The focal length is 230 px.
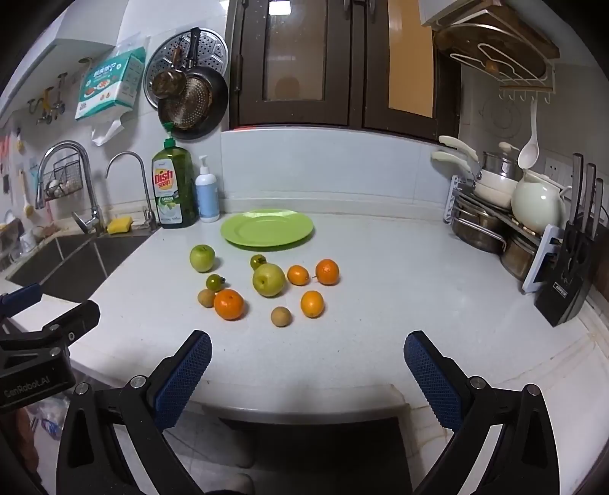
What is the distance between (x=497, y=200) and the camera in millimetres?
458

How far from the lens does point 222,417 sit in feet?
0.662

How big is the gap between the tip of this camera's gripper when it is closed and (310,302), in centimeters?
18.3

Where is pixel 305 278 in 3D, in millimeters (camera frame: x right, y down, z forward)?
(-4, 26, 373)

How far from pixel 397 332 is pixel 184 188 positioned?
0.586 meters

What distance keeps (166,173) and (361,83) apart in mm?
612

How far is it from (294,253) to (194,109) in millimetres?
484

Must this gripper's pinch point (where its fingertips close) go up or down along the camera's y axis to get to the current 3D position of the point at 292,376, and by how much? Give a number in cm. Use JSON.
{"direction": "down", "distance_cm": 9.0}

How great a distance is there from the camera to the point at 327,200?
668mm

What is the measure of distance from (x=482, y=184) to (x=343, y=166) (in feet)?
1.338

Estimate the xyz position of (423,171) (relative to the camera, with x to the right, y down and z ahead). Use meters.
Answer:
(0.360, -0.279, 0.628)

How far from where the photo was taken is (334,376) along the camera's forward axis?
23.9 centimetres

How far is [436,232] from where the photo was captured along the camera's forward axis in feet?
2.024

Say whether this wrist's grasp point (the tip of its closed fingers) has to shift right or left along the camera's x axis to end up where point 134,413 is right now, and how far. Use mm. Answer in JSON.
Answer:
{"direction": "left", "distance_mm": 56}

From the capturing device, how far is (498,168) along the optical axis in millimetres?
439

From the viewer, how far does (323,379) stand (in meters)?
0.236

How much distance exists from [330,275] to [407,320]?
0.457ft

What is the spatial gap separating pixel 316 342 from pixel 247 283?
0.544ft

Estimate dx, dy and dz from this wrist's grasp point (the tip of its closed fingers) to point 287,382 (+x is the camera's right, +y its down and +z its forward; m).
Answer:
(-0.023, 0.095, 0.103)

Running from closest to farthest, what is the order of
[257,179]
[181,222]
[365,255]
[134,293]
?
[134,293] → [365,255] → [181,222] → [257,179]

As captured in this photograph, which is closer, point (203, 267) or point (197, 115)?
point (203, 267)

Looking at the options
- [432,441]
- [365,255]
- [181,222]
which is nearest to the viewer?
[432,441]

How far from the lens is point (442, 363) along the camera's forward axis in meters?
0.076

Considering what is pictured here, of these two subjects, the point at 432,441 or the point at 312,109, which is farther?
the point at 312,109

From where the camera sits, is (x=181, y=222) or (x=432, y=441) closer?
(x=432, y=441)

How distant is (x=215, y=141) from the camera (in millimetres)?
576

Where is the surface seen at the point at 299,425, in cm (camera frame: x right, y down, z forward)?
(-0.9, 17.1, 20.4)
